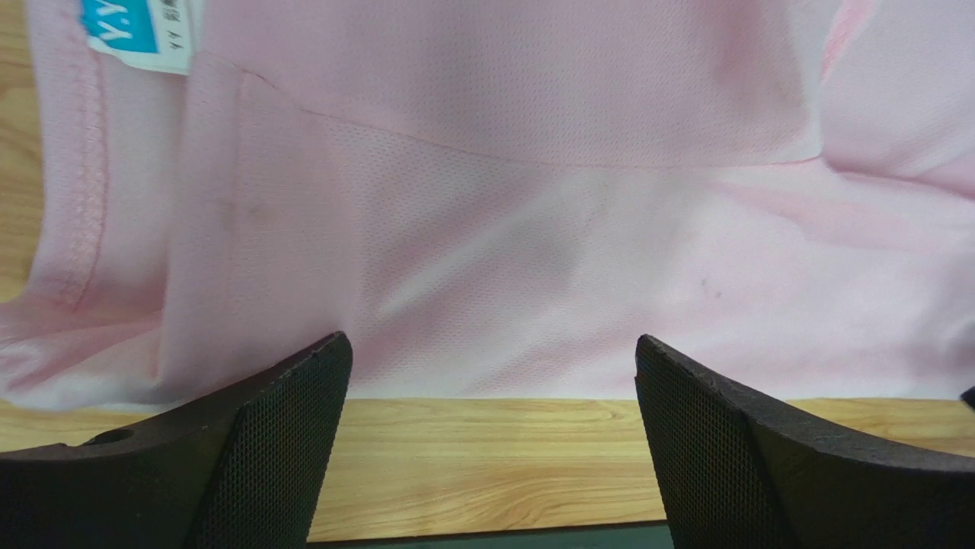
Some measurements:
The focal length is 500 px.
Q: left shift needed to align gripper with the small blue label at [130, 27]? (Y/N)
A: Y.
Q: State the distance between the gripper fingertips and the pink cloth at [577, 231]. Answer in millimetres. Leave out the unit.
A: 51
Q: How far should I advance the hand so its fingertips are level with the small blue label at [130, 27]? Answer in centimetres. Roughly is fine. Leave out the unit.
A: 3
